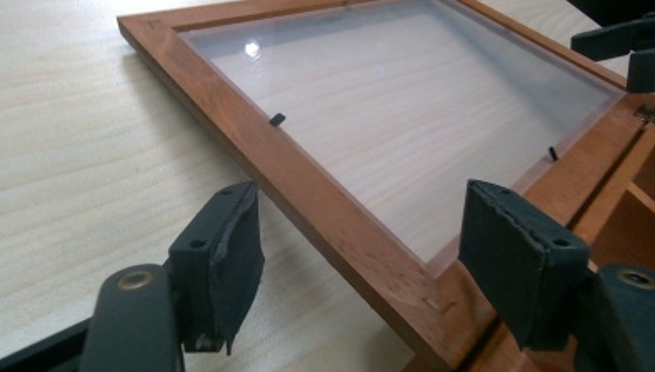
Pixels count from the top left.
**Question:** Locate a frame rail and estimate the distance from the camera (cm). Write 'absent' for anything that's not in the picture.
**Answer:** (340, 224), 10 cm

